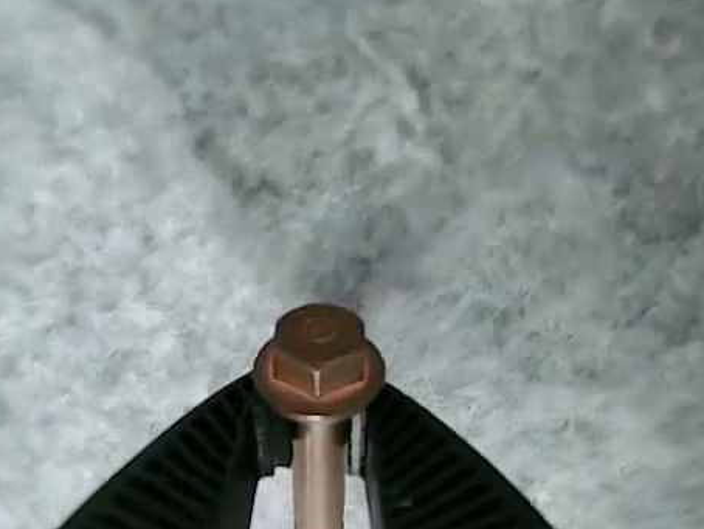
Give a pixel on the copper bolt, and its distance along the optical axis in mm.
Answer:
(317,362), 108 mm

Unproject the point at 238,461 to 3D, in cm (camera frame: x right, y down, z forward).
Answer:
(-1.7, 3.0, 10.6)

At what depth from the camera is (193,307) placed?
13.0cm

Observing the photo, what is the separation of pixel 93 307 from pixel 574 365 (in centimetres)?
9.9

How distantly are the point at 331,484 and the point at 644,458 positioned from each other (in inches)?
3.47

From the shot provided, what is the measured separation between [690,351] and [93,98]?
129 millimetres

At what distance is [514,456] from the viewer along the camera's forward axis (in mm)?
166

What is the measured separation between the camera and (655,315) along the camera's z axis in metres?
0.15

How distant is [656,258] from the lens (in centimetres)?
13.8

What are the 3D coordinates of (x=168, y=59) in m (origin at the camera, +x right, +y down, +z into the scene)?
(-0.028, -0.031, 0.106)

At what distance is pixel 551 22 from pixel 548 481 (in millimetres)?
111

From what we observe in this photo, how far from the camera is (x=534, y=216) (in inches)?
5.08

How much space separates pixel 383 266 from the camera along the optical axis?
0.13m

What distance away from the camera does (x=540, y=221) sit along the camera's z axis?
0.13 meters

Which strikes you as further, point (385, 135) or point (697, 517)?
point (697, 517)

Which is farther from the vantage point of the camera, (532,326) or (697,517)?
(697,517)

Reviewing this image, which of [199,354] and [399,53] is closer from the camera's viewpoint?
[399,53]

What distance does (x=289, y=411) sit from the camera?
0.361 ft
